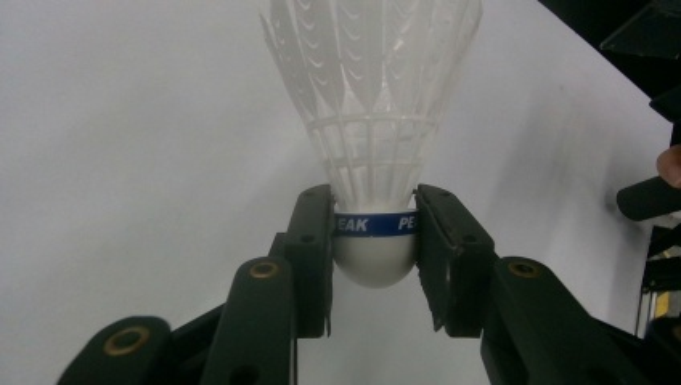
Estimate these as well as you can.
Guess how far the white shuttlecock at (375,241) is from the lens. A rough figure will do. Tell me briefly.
Roughly 82 mm.
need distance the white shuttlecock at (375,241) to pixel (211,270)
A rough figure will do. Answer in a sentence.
That's roughly 92 mm.
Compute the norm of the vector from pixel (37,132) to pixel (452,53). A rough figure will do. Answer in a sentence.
The distance is about 163 mm.
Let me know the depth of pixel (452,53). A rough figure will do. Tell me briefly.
About 77 mm from the camera.
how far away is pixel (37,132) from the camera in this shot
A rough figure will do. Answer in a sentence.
It's about 142 mm away.
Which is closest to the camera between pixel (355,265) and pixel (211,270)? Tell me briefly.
Closer: pixel (355,265)
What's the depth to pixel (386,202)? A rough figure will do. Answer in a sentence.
The camera is 82 mm from pixel (386,202).
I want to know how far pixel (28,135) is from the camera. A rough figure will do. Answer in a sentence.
It's 141 mm away.
